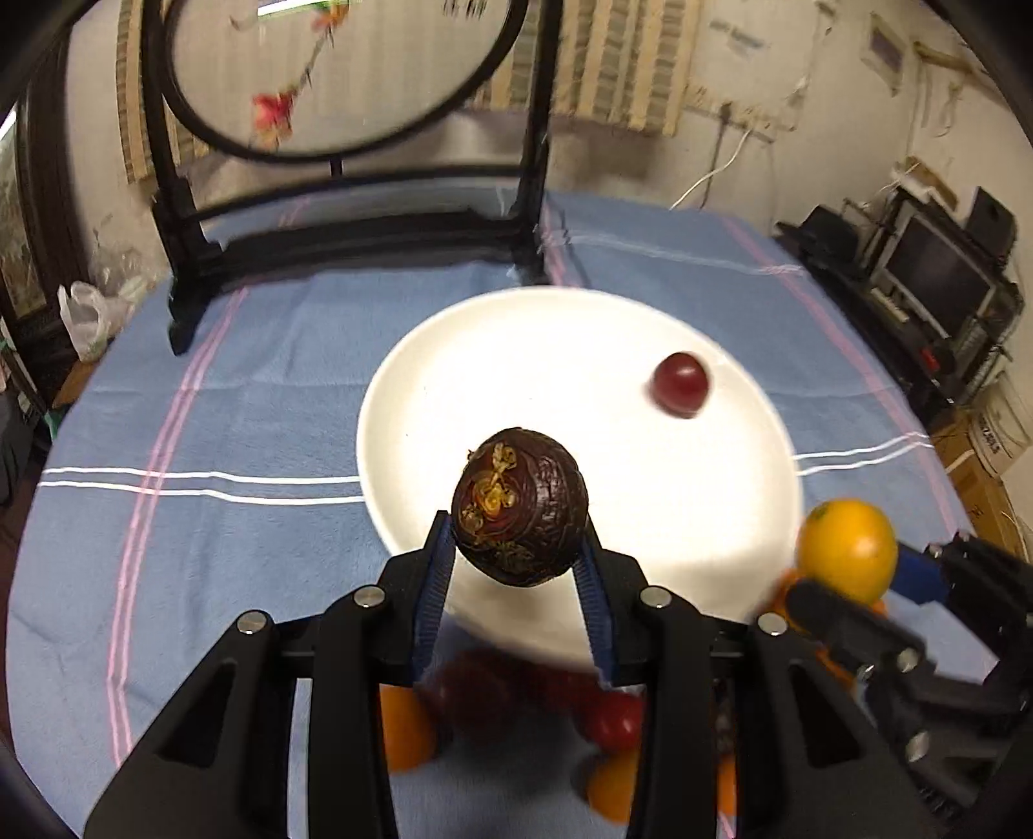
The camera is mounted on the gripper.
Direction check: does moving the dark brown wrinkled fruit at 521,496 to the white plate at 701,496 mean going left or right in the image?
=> right
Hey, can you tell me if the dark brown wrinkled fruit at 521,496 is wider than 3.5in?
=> no
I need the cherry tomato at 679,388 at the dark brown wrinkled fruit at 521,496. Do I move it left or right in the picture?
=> left
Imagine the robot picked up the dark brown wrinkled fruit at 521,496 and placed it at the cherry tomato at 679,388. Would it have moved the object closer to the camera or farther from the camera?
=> farther
